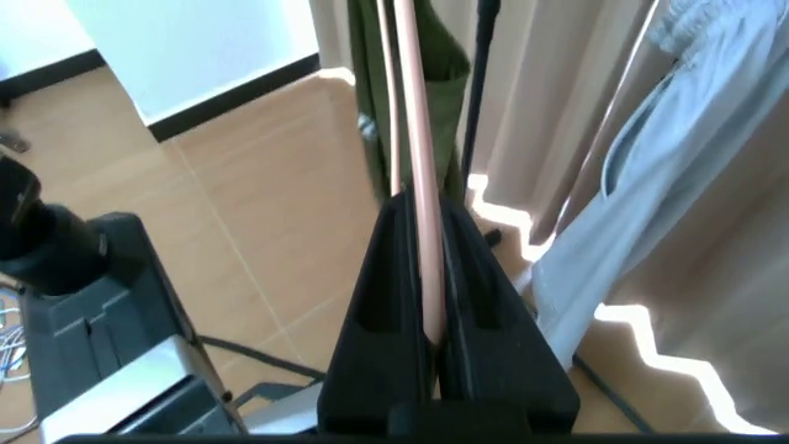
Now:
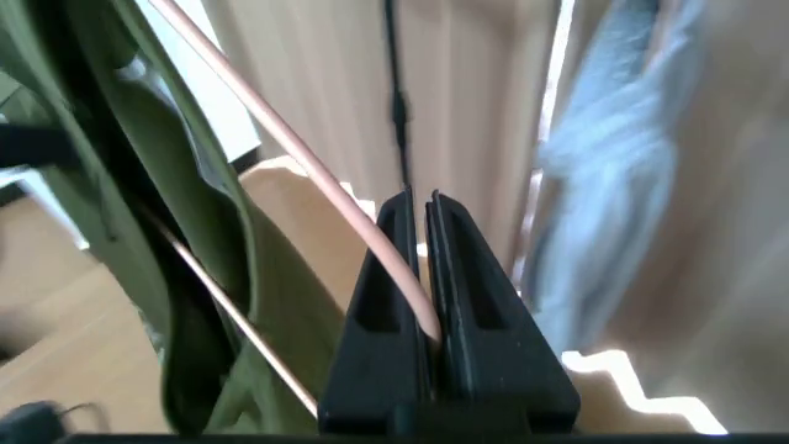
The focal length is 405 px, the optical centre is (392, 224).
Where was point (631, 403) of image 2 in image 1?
[646, 359]
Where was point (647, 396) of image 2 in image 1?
[661, 354]
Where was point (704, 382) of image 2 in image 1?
[720, 351]
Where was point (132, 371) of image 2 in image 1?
[174, 246]
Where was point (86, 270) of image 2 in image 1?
[144, 150]
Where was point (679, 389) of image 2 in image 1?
[696, 352]
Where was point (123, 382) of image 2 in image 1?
[165, 254]
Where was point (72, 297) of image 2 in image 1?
[125, 172]
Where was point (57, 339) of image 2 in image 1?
[110, 207]
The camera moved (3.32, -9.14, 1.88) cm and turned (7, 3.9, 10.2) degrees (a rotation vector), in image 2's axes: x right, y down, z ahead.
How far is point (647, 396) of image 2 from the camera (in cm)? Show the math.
Same point in image 1: (661, 354)
Lens distortion: small
With the camera's turn undone = (661, 354) rotated by (-7, -3.9, -10.2) degrees = (655, 355)
Disparity in y = 355 - 396 = -41 px
Pixels from centre = 355 - 224 = 131 px
Depth = (focal length · move down - pixels from centre · move ahead) / disparity = (405 · (-9.14) - 131 · 1.88) / (-41) = (-3701.7 - 246.28) / (-41) = -3947.98 / (-41) = 96.3 cm
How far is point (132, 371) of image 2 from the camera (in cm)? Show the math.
Same point in image 1: (174, 246)
Lens distortion: small
With the camera's turn undone = (174, 246) rotated by (-7, -3.9, -10.2) degrees = (145, 341)
Disparity in y = 341 - 371 = -30 px
Pixels from centre = 341 - 224 = 117 px
Depth = (focal length · move down - pixels from centre · move ahead) / disparity = (405 · (-9.14) - 117 · 1.88) / (-30) = (-3701.7 - 219.96) / (-30) = -3921.66 / (-30) = 130.7 cm
